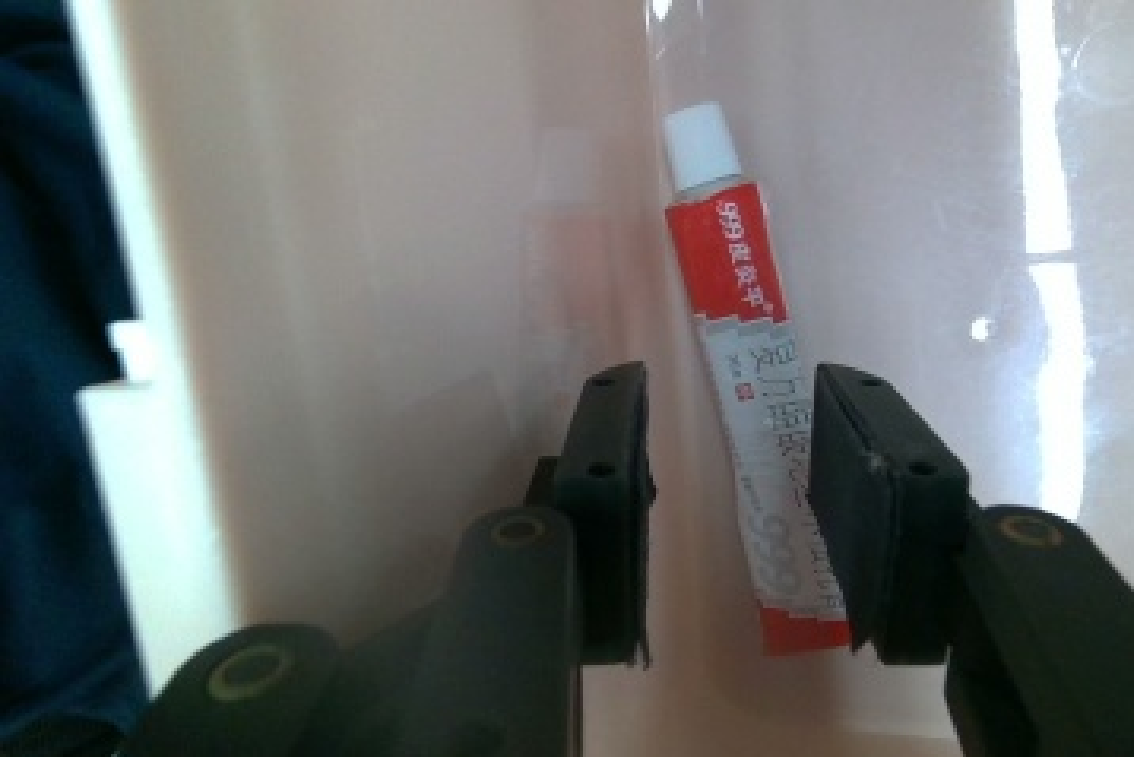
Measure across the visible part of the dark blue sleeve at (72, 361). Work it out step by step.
Actual size ≈ 25.4 cm
Opposite edges: (72, 55), (72, 714)
Size in the image = 714 - 55 = 659 px
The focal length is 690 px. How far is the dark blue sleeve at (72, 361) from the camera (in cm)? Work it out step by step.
Depth = focal length × actual size / size in the image = 690 × 25.4 / 659 = 26.6 cm
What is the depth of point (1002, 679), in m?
0.060
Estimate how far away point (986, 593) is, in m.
0.065
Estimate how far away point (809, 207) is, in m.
0.156
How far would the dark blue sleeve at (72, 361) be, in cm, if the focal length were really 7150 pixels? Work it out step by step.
Depth = focal length × actual size / size in the image = 7150 × 25.4 / 659 = 275.6 cm
